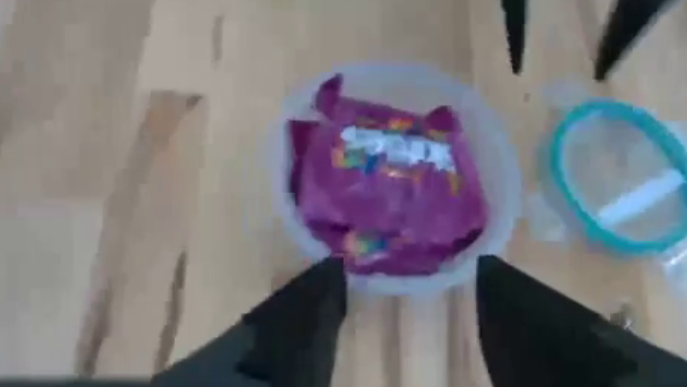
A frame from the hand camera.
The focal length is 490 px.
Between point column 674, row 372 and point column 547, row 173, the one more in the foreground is point column 674, row 372.
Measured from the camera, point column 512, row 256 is 0.283 m away.
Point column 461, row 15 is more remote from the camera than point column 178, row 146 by 0.072 m.
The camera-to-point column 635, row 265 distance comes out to 0.292 m.
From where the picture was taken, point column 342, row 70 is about 0.316 m away.
